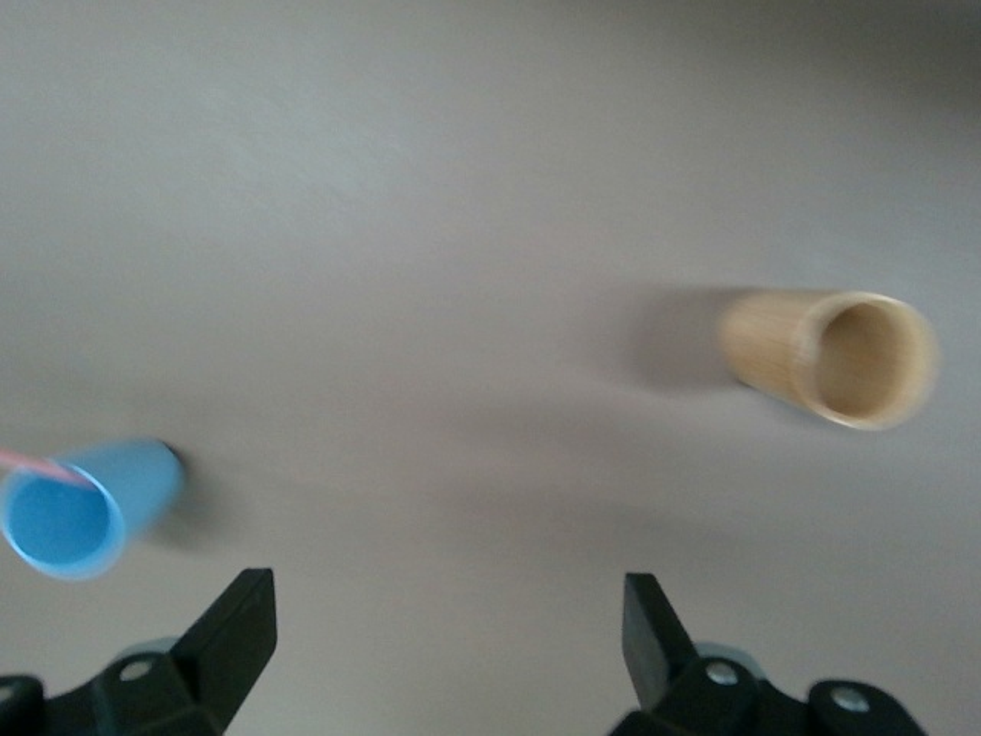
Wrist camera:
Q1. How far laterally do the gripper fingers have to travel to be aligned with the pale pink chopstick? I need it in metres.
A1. 0.293 to the left

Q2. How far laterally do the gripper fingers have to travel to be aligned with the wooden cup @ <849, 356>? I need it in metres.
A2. 0.265 to the right

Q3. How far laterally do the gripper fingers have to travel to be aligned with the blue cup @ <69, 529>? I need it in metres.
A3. 0.303 to the left

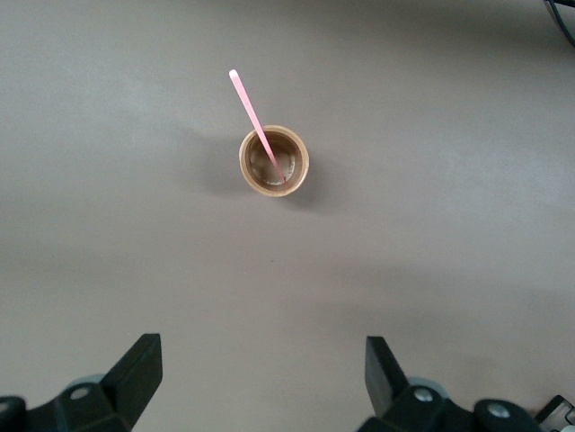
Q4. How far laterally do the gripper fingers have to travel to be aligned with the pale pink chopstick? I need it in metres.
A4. 0.036 to the left

